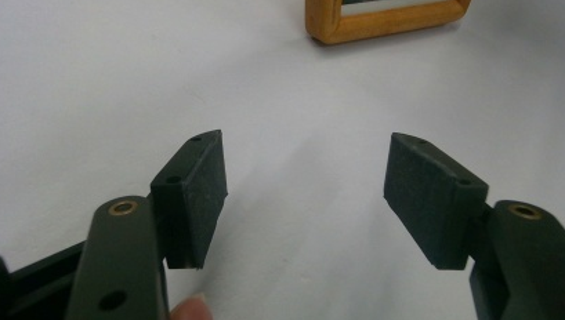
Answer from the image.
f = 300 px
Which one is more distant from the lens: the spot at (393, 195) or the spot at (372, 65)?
spot at (372, 65)
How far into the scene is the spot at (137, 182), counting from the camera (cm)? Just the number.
12.5
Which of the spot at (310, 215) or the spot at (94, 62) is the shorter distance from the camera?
spot at (310, 215)
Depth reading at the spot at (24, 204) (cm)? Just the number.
11.4
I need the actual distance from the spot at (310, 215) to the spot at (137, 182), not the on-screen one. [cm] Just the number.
7.4
